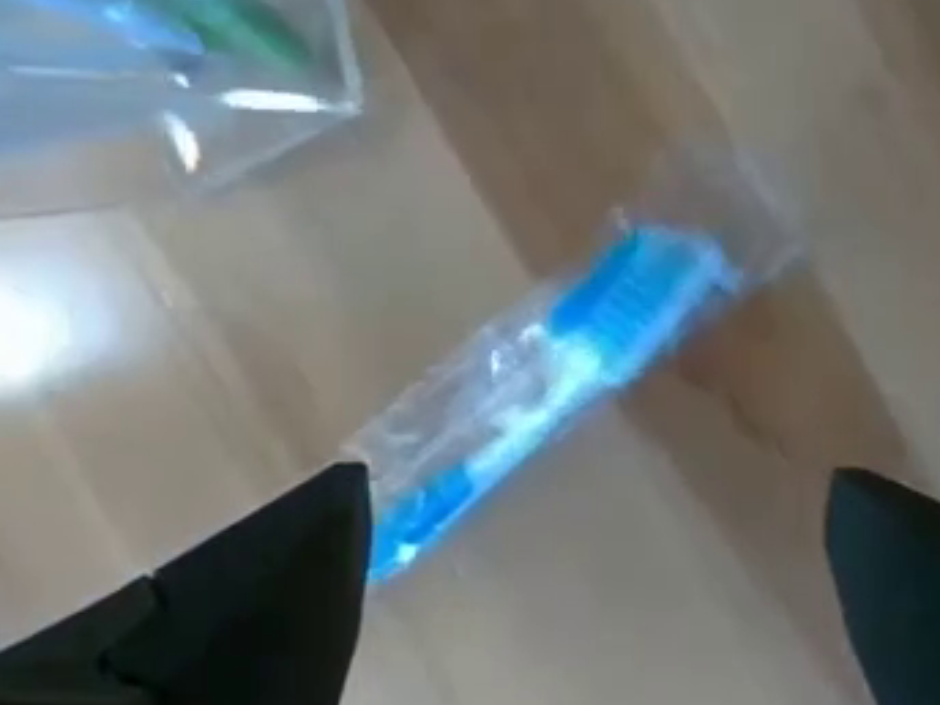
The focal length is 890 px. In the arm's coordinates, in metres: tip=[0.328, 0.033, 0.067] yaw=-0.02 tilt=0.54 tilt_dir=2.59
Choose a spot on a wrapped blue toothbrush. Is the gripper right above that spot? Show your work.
Wrapped blue toothbrush: pixel (528, 403)
Where the gripper would land: (726, 447)
Offset right in the picture ~ -0.036 m
Offset up in the picture ~ 0.007 m
Picture right, in the arm's axes = (cos(yaw), sin(yaw)) = (cos(-0.02), sin(-0.02)) = (1.000, -0.020)
Picture up, in the arm's axes = (-sin(yaw), cos(yaw)) = (0.020, 1.000)
Move = offset right * picture right + offset up * picture up = -0.036 * (1.000, -0.020) + 0.007 * (0.020, 1.000) = (-0.036, 0.008) m
New position = tip + move = (0.328, 0.033) + (-0.036, 0.008) = (0.292, 0.041) m
Length of the move = sqrt((-0.036)**2 + 0.008**2) = 0.037 m
Lined up (within 0.02 m)? 0.037 >= 0.02, so no
